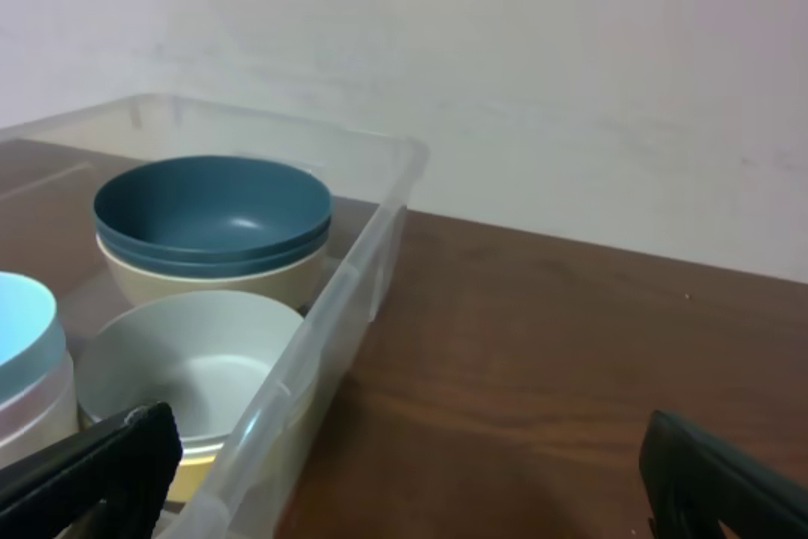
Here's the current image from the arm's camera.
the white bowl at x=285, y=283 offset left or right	3.2 in to the left
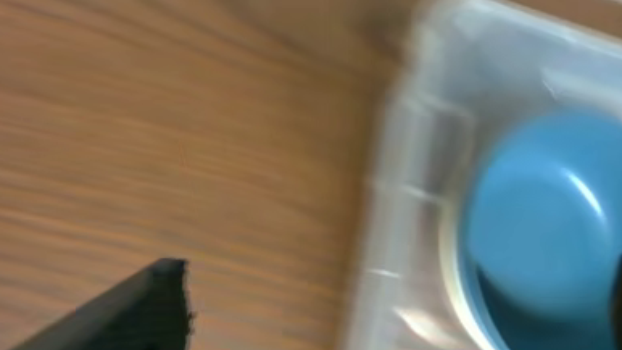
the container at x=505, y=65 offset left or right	2.8 in to the right
